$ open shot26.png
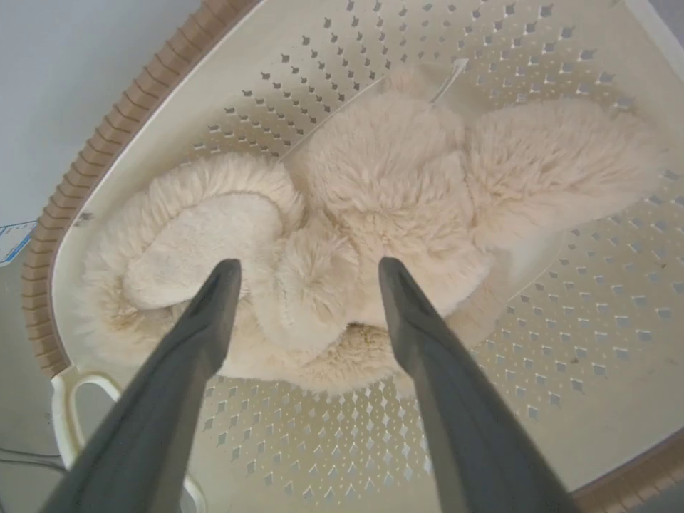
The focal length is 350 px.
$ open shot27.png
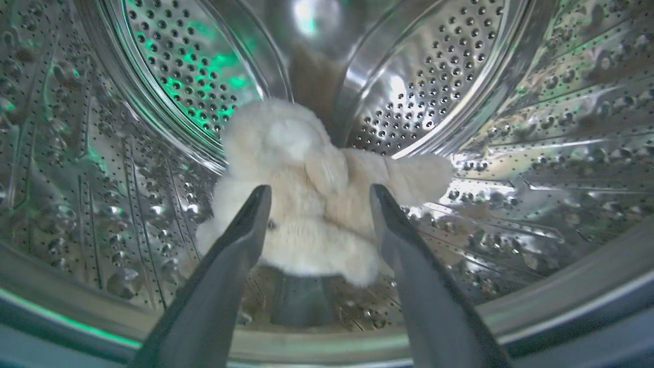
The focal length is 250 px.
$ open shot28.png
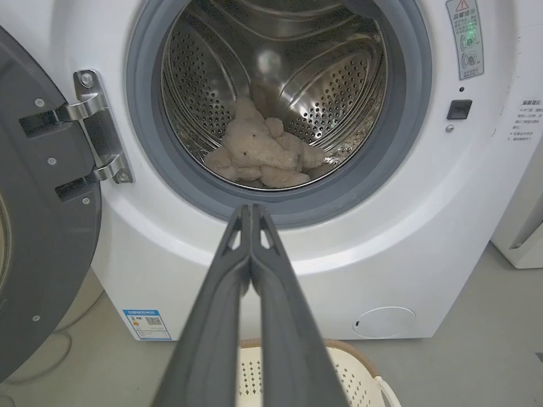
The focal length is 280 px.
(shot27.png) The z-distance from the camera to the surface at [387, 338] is 140 mm.
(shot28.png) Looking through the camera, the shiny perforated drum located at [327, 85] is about 668 mm away.
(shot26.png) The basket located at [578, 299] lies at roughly 211 mm from the camera.
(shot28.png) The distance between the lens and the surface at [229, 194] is 434 mm.
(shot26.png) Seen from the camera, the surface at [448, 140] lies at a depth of 154 mm.
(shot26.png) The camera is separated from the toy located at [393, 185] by 152 mm.
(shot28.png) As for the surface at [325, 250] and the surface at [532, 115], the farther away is the surface at [325, 250].
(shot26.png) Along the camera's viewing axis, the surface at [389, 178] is 153 mm out.
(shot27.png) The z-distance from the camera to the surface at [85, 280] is 125 mm.
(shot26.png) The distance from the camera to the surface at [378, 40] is 179 mm.
